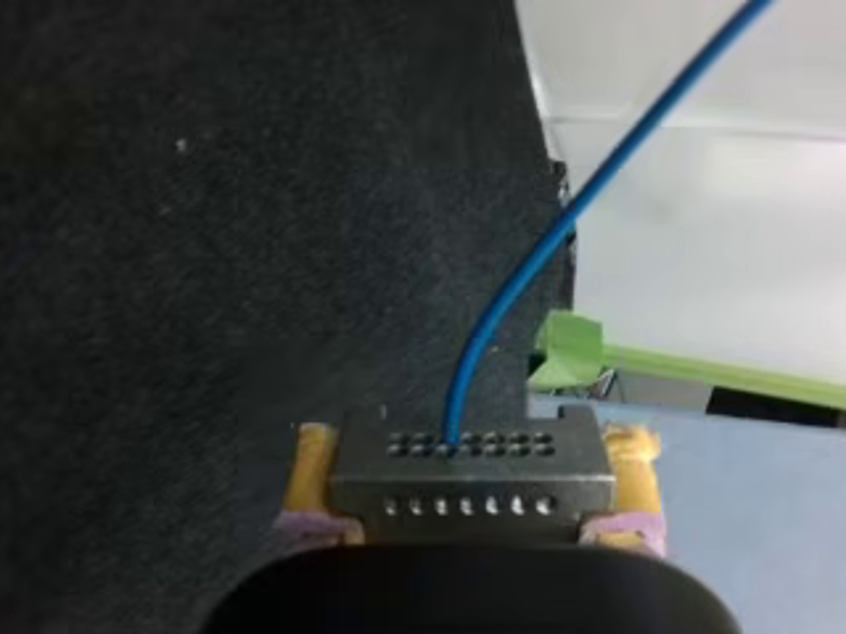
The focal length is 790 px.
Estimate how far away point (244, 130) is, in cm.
38.2
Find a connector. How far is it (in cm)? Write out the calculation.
Position in the image: (471, 463)
Endpoints: (331, 472), (612, 476)
Apparent size = √((612 − 331)² + (476 − 472)²) = 281 px
Actual size ≈ 3.9 cm
Distance from the camera = focal length × actual size / apparent size = 790 × 3.9 / 281 = 11.0 cm
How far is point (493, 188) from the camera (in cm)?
52.8
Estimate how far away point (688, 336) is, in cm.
59.9
